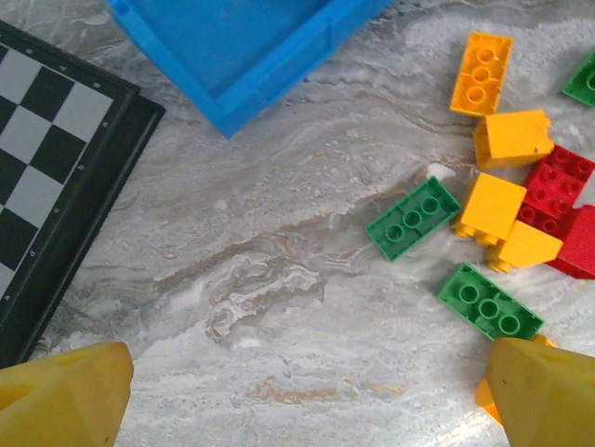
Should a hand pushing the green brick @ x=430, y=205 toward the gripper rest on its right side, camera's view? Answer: Yes.
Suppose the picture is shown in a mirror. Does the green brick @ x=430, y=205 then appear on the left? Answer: Yes.
